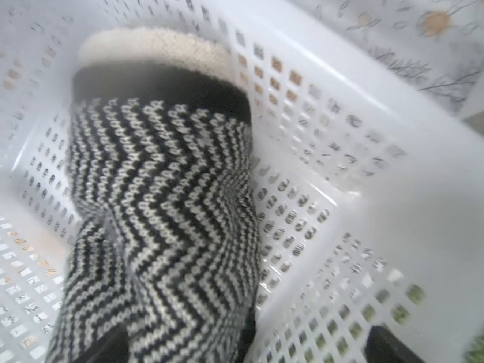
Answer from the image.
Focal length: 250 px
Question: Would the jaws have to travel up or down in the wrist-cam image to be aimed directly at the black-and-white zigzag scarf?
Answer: up

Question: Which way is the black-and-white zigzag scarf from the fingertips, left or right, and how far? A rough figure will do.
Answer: left 2 inches

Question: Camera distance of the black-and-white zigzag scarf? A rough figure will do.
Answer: about 5 inches

